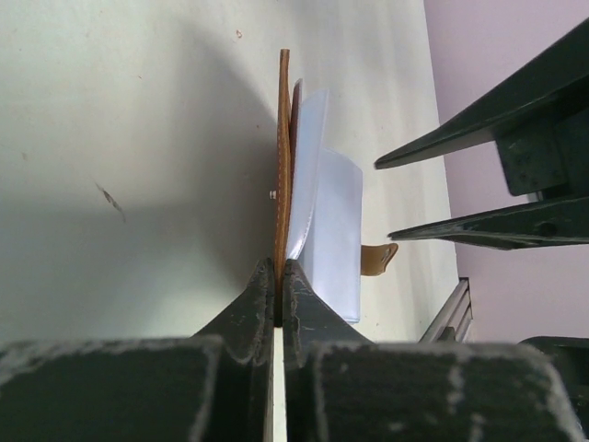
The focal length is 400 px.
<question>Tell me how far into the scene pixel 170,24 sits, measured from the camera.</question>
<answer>About 158mm</answer>
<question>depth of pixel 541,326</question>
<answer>About 666mm</answer>
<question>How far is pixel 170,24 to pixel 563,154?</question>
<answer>About 196mm</answer>
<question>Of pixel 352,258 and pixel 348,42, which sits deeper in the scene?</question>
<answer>Pixel 348,42</answer>
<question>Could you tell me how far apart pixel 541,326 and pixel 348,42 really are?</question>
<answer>About 596mm</answer>
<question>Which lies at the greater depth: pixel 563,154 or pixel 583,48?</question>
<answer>Pixel 563,154</answer>
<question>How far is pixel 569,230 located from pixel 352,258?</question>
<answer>About 105mm</answer>
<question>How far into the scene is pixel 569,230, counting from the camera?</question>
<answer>About 181mm</answer>
